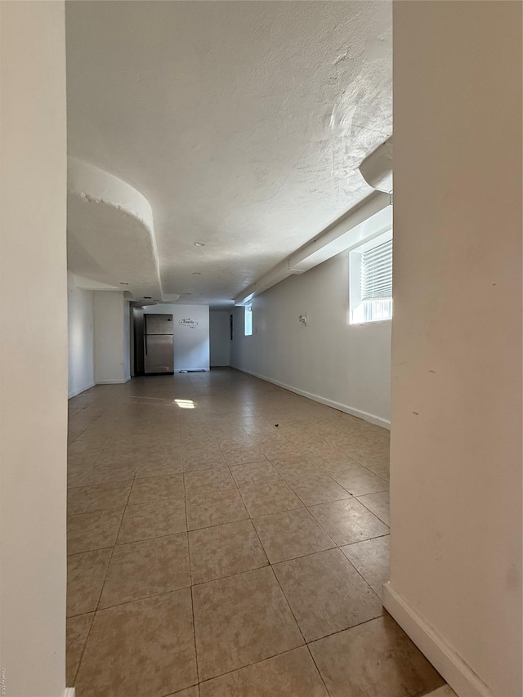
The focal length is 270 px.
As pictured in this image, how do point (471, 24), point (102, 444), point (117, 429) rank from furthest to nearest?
point (117, 429), point (102, 444), point (471, 24)

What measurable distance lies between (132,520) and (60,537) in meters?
1.11

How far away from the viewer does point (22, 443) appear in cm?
53

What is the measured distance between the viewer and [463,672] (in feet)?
2.55

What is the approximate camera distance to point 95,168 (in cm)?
216

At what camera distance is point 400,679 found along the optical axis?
2.80 ft

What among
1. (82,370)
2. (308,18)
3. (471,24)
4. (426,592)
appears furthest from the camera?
(82,370)

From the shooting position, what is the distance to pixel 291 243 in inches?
156

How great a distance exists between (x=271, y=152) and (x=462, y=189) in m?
1.63

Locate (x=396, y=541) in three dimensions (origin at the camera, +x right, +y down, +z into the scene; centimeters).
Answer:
(52, 74, 103)

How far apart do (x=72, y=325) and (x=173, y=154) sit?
4.43m

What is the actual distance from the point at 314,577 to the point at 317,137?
8.46ft

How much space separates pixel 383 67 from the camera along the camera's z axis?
4.59 feet

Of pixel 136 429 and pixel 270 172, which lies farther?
pixel 136 429

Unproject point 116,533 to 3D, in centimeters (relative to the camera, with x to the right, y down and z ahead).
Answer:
(-83, 106, 154)

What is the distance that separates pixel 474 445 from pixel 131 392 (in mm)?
6226

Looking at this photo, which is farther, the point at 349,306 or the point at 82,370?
the point at 82,370

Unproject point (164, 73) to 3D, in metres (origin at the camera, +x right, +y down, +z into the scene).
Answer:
(-0.50, -1.43, 1.39)

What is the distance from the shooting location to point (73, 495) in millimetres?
1920

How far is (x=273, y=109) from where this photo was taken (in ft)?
5.32

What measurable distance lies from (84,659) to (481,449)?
1436mm

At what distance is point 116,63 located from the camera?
1.34 metres

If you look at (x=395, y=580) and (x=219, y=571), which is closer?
(x=395, y=580)
